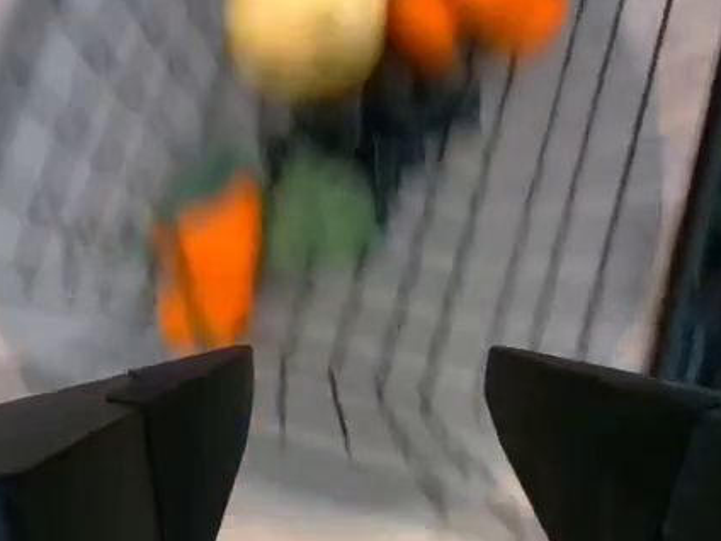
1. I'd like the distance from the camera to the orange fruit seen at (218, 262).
24.5 centimetres
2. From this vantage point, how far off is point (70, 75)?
28.4 centimetres
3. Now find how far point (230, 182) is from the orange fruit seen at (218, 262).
6.1 centimetres
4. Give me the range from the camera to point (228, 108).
29.9 centimetres
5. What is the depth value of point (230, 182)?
28.7 centimetres
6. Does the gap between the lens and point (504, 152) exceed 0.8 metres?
no
